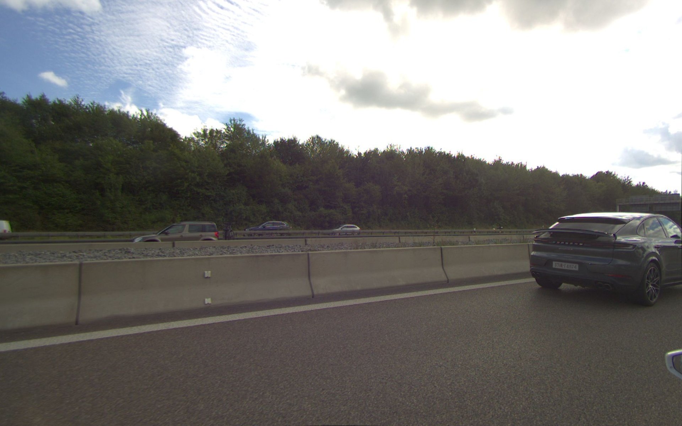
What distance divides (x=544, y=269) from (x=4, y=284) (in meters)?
7.38

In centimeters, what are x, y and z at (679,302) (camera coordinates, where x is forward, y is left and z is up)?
(638, -613, -153)

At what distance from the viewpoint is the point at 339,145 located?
71935 millimetres

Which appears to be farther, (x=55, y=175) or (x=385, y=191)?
(x=385, y=191)

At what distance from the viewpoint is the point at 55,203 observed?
38.3 meters

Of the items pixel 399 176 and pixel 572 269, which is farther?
pixel 399 176

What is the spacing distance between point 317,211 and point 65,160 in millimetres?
32398

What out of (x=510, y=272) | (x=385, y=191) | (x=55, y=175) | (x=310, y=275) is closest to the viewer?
(x=510, y=272)

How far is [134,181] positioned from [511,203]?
73.4 m

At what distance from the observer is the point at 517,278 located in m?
5.56

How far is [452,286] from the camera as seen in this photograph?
7418 millimetres

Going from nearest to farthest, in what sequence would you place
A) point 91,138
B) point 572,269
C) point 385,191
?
point 572,269 < point 91,138 < point 385,191

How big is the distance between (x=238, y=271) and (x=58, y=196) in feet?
145

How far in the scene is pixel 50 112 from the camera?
46.9m

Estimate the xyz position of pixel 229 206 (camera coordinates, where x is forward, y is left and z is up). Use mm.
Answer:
(47365, 15506, 1129)

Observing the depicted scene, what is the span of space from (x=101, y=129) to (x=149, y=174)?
945 centimetres

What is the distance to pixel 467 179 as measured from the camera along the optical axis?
2769 inches

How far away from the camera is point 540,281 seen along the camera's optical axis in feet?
17.4

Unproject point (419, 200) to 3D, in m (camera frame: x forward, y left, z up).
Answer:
(67.49, -14.60, 2.89)

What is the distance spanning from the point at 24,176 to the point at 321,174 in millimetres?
40141

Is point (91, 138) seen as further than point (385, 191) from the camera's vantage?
No

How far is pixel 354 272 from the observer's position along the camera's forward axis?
23.4 feet

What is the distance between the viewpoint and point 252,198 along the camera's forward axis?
53.7 meters
